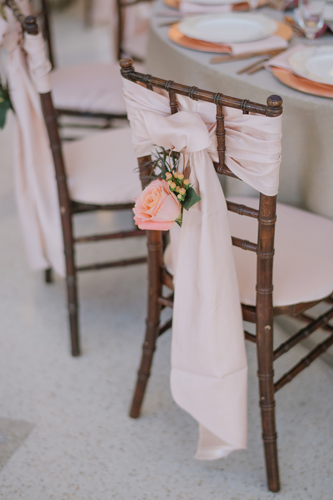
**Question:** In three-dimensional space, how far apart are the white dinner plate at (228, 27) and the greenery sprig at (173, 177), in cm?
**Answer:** 69 centimeters or so.

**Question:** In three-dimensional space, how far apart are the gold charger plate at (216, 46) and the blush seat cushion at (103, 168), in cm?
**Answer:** 45 centimeters or so.

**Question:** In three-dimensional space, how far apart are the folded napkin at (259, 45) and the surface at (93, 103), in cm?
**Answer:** 72 centimeters or so.

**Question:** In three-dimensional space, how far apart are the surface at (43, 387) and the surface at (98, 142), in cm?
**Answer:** 73 centimeters or so.

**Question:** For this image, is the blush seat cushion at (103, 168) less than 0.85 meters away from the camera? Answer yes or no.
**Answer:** no

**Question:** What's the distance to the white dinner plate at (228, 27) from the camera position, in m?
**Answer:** 1.91 meters from the camera.

